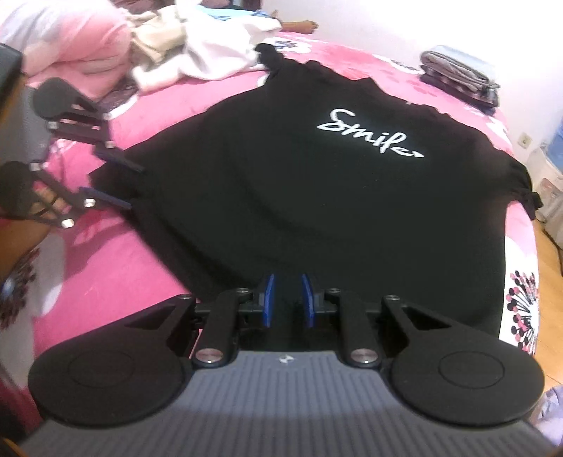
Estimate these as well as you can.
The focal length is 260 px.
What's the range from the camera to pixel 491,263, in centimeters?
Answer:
approximately 20 cm
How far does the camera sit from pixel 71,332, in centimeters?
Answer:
approximately 15 cm
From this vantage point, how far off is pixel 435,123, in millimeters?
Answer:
approximately 378 mm
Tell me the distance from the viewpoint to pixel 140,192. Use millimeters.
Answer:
approximately 254 mm
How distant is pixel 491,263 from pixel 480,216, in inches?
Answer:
approximately 3 in
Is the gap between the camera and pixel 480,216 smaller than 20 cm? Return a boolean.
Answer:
false
